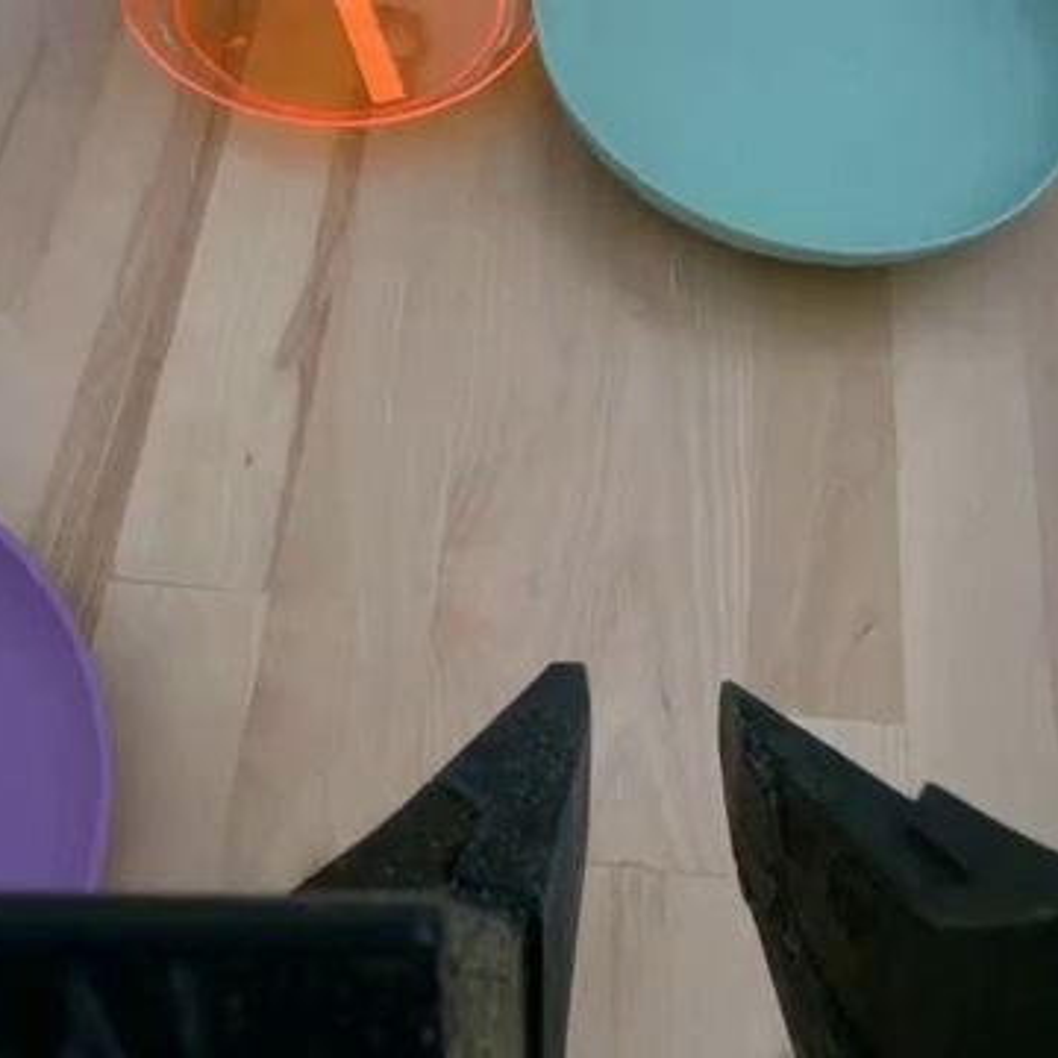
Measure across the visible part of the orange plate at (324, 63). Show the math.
Physical span ~ 12.3 cm
Edges: (163, 64), (509, 64)
Apparent span = 509 - 163 = 346 px
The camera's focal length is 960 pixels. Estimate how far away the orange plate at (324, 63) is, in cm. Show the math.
Depth = focal length * physical span / apparent span = 960 * 12.3 / 346 = 34.1 cm
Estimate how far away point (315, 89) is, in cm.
33.6
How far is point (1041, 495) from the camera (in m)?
0.30
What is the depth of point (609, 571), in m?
0.28
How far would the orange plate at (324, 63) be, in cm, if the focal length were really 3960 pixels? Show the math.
Depth = focal length * physical span / apparent span = 3960 * 12.3 / 346 = 140.8 cm
